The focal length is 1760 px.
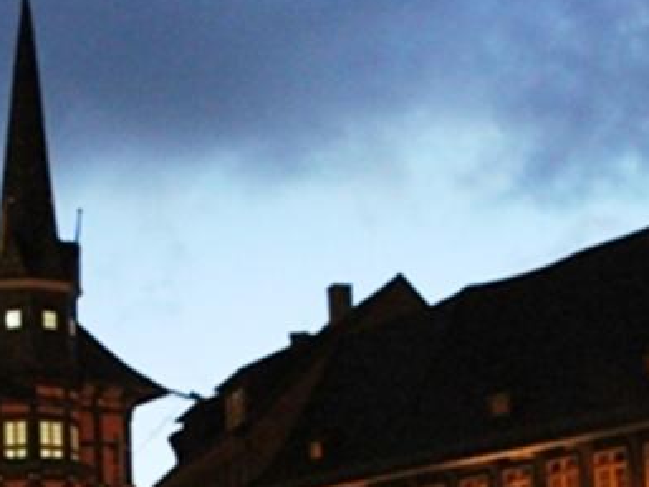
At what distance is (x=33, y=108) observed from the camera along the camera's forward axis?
51.8 meters

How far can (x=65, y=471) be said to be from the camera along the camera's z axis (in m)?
47.8

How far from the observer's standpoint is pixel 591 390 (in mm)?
41091

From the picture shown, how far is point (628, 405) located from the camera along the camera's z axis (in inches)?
1548

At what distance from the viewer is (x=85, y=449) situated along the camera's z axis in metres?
50.0

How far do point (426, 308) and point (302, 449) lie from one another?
5.75m

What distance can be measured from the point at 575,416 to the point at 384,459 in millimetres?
6400

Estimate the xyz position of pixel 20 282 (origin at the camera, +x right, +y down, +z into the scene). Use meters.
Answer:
(-8.41, 1.05, 48.31)

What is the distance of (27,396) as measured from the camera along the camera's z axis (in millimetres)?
47834

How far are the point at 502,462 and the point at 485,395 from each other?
2.51m

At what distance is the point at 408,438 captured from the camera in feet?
150

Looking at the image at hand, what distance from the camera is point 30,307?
48.4 m

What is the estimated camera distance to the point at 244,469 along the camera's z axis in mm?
54271

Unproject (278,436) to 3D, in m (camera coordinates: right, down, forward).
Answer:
(-1.36, 5.83, 53.09)

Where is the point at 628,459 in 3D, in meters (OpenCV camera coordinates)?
(6.64, 4.77, 39.35)
